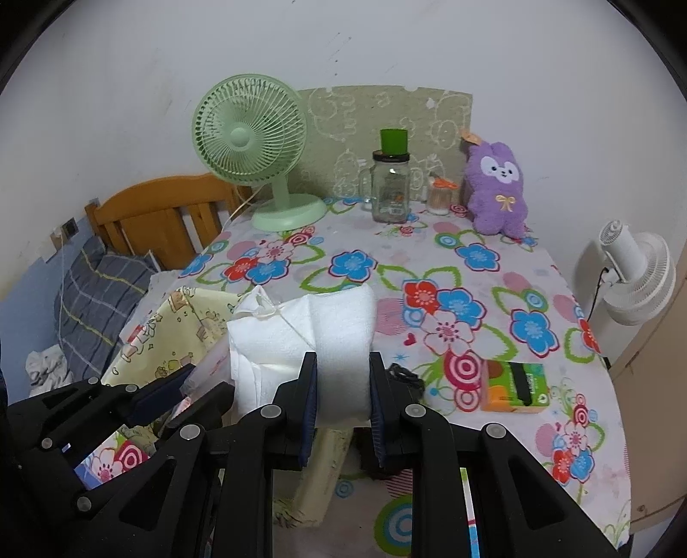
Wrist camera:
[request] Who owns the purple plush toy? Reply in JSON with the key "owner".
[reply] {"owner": "can't tell from the photo"}
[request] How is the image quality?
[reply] The image is somewhat soft and grainy, with dark corners, but the main objects are still recognizable.
[request] depth from camera for the wooden headboard at column 159, row 215
Use inches. Just the number.
[reply] 29.1
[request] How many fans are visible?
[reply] Two fans
[request] The small toothpick pot at column 439, row 195 further away than the purple plush rabbit at column 498, row 189?
[reply] yes
[request] Looking at this photo, what's the depth of the green desk fan at column 253, row 142? Use inches. Just the number.
[reply] 14.4
